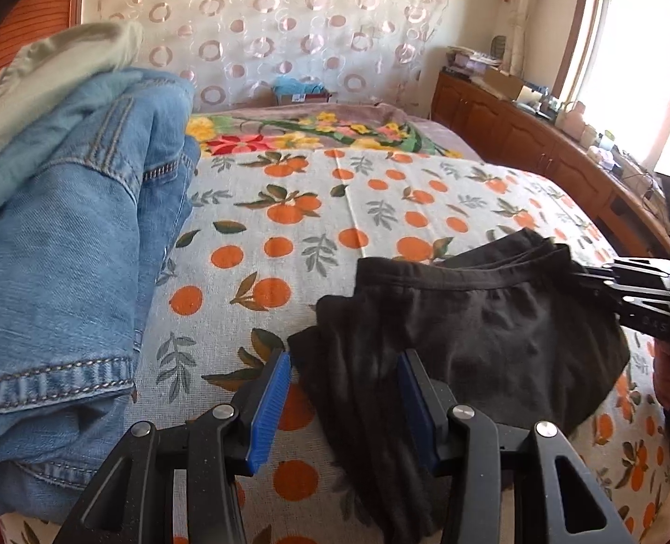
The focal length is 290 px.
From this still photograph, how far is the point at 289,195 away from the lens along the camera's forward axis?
0.738 ft

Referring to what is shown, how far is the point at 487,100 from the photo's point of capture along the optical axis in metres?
1.34

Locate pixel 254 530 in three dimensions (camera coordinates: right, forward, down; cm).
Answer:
(-3.5, 8.0, 10.5)

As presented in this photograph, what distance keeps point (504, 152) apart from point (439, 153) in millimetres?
706

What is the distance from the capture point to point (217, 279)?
6.41 inches

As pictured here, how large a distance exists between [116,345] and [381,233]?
17.7cm

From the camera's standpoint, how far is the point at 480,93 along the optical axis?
4.512 feet

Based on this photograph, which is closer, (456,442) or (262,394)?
(456,442)

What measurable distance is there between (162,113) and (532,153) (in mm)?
1604

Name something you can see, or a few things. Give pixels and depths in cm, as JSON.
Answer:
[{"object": "orange-print bedspread", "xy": [276, 234], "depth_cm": 19.2}, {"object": "folded black pants", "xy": [468, 328], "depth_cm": 14.3}]

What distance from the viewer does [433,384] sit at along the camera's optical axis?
8.8cm

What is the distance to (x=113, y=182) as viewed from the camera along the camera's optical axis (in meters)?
0.08

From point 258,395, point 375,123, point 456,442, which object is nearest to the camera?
point 456,442

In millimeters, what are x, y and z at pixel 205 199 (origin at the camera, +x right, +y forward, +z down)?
(-103, 212, -59)

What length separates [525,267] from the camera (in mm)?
173

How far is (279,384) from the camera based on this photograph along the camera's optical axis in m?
0.10

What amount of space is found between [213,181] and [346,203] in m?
0.12

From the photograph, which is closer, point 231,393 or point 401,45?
point 231,393
